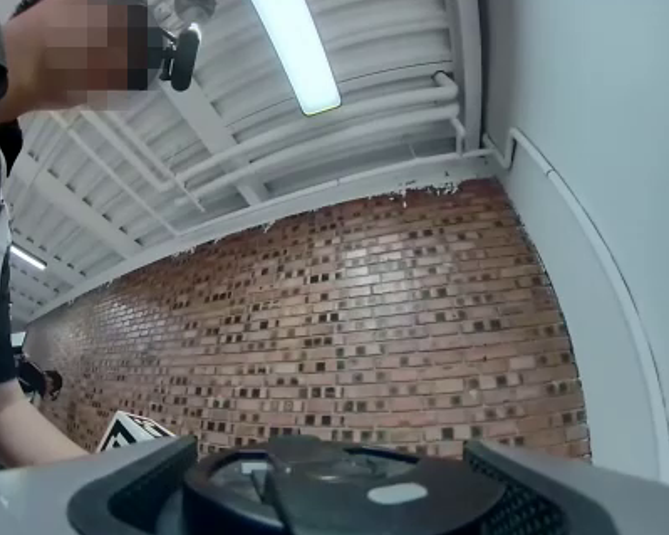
Tell me how far into the scene point 119,324 sits, measured from the camera. No need to be exact.
approximately 1.8 m
From this vantage point, how far off is point 145,270? No need to be exact.
approximately 2.1 m
Check whether the distance from the camera to point 363,304 exceeds 0.59 m.
yes
